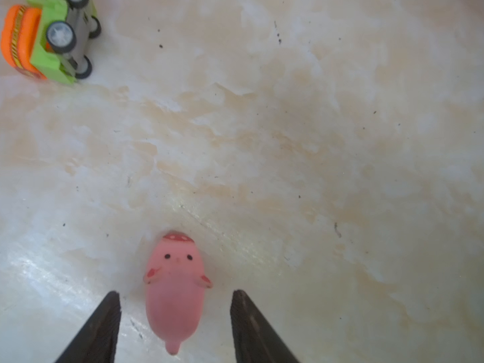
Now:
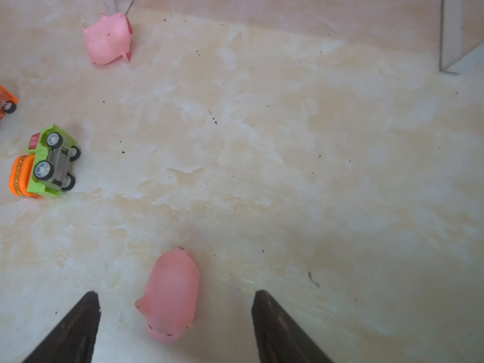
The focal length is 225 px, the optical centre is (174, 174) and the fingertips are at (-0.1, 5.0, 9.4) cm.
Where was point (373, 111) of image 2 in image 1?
[435, 78]
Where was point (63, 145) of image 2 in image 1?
[86, 8]
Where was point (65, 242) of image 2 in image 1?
[77, 146]
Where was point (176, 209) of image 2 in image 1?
[218, 135]
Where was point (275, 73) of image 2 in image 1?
out of view
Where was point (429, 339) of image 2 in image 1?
[410, 288]
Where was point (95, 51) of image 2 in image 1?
out of view
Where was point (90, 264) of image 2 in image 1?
[110, 177]
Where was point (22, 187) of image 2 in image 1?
[23, 54]
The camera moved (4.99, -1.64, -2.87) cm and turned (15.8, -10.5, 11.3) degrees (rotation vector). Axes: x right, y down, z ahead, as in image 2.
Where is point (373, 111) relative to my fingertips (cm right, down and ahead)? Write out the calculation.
Same point in image 1: (435, 78)
Lens distortion: small
Corrected for the turn = (435, 78) rotated by (-15.8, 10.5, -11.3) degrees = (490, 72)
Disparity in x = 490 - 373 = 117 px
Pixels from centre = 490 - 174 = 316 px
Depth = (focal length * move right - pixels from centre * move ahead) / disparity = (225 * 4.99 - 316 * (-2.87)) / 117 = (1122.75 - (-906.92)) / 117 = 2029.67 / 117 = 17.3 cm
Right of the camera: about 15.3 cm
Down from the camera: about -4.6 cm
From the fingertips = (right, down, depth) - fingertips = (15.3, -4.6, 17.3) - (-0.1, 5.0, 9.4) = (15.4, -9.6, 7.9) cm
Between the fingers? no
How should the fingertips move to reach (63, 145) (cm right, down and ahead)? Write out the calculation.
Same point in image 1: (86, 8)
Lens distortion: small
Corrected for the turn = (86, 8) rotated by (-15.8, 10.5, -11.3) degrees = (119, 107)
Disparity in x = 119 - 63 = 56 px
Pixels from centre = 119 - 174 = -55 px
Depth = (focal length * move right - pixels from centre * move ahead) / disparity = (225 * 4.99 - (-55) * (-2.87)) / 56 = (1122.75 - 157.85) / 56 = 964.9 / 56 = 17.2 cm
Right of the camera: about -8.6 cm
Down from the camera: about -2.1 cm
From the fingertips = (right, down, depth) - fingertips = (-8.6, -2.1, 17.2) - (-0.1, 5.0, 9.4) = (-8.5, -7.1, 7.8) cm
Between the fingers? no
